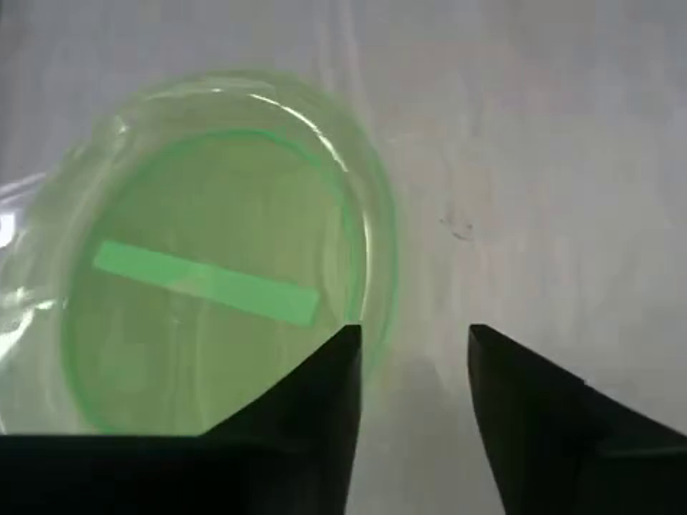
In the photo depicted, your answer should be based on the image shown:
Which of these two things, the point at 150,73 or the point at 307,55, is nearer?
the point at 307,55

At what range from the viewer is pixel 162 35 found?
209 mm

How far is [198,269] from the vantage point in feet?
0.544

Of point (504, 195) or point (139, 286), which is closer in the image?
point (504, 195)

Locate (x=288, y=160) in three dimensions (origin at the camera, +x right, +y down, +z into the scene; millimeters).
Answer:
(-19, -34, 166)

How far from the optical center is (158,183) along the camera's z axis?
18.4 cm

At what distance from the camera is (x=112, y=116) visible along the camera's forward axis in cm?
20.4

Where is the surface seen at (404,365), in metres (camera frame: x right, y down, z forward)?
(0.018, 0.031, 0.132)

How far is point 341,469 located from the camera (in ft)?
0.250

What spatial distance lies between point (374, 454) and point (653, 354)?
7.7 centimetres

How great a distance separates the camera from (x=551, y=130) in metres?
0.136

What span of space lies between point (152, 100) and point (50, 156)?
55 mm

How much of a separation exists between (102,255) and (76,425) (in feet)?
0.204

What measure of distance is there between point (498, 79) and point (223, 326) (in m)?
0.121

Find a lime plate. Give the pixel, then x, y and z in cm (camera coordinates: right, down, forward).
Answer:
(218, 258), at (-4.3, 0.0, 16.4)

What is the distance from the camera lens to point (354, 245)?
148mm

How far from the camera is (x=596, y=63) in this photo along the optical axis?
5.38 inches

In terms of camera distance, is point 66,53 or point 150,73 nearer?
point 150,73
